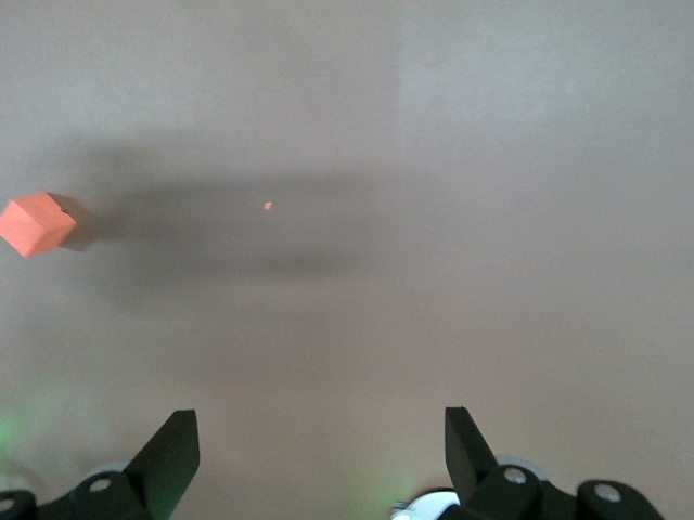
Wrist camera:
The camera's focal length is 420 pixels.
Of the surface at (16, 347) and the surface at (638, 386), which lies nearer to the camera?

surface at (638, 386)

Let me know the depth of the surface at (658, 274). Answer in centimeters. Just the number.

53.1

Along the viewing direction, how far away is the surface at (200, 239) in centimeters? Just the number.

61.4

